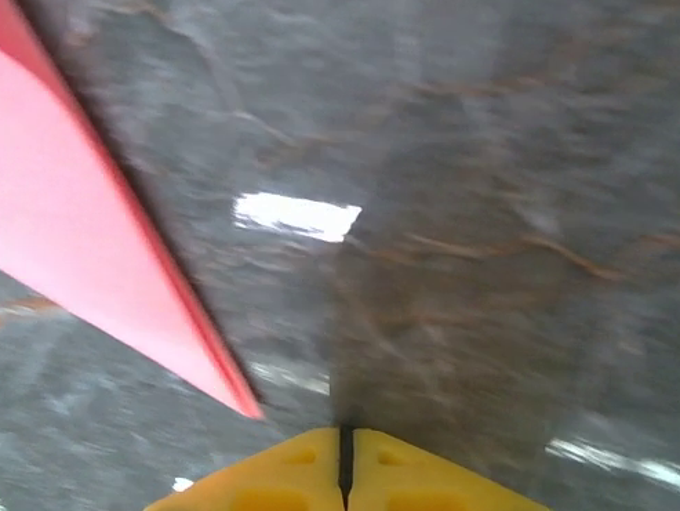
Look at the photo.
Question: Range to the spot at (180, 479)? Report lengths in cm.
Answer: 12.0 cm from the camera.

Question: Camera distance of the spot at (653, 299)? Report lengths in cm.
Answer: Estimated at 6.2 cm.

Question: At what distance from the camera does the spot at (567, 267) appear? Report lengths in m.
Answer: Somewhere near 0.064 m.

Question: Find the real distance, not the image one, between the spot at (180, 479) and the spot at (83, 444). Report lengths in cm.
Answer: My estimate is 2.7 cm.

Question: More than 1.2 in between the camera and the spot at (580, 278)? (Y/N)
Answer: Y.

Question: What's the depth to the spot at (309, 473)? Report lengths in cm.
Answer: The spot at (309, 473) sits about 7.4 cm away.

